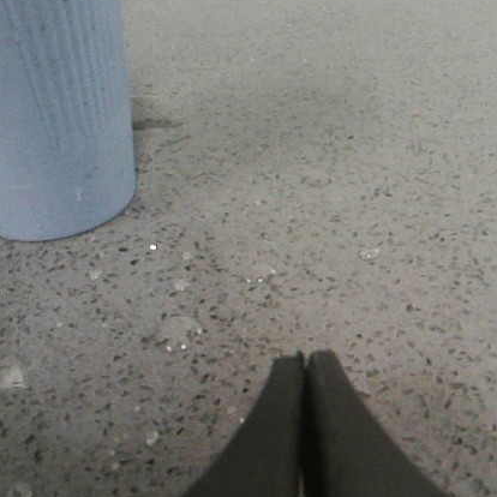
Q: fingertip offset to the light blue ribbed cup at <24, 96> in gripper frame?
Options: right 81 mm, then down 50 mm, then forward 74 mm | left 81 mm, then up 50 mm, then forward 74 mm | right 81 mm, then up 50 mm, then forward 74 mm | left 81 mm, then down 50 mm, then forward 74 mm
left 81 mm, then up 50 mm, then forward 74 mm
